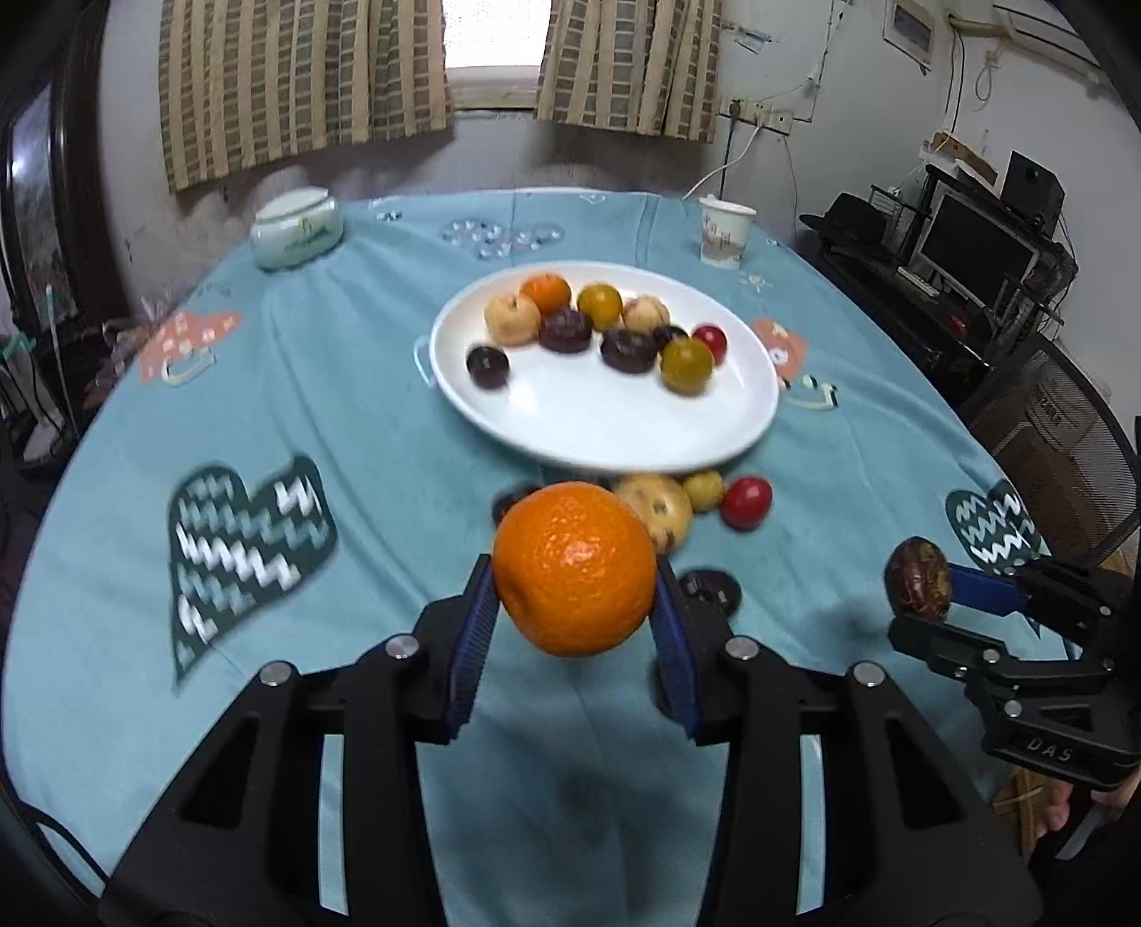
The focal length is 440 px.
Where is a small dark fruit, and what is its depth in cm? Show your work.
Location: (489, 365)
Edge pixels: (488, 346), (488, 389)
Span in pixels = 389 - 346 = 43 px
Actual span ≈ 3.0 cm
Distance from the camera = focal length × actual span / span in pixels = 440 × 3.0 / 43 = 30.7 cm
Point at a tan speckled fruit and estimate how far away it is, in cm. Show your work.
Location: (513, 316)
Edge pixels: (485, 320), (540, 320)
Span in pixels = 540 - 485 = 55 px
Actual span ≈ 4.3 cm
Distance from the camera = focal length × actual span / span in pixels = 440 × 4.3 / 55 = 34.4 cm
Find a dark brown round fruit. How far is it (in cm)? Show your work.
Location: (564, 333)
Edge pixels: (539, 331), (592, 331)
Span in pixels = 592 - 539 = 53 px
Actual span ≈ 4.0 cm
Distance from the camera = focal length × actual span / span in pixels = 440 × 4.0 / 53 = 33.2 cm
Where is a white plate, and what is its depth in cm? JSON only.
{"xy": [568, 410], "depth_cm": 29.3}
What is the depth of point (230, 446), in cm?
24.7
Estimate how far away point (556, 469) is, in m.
0.26
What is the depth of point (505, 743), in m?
0.16
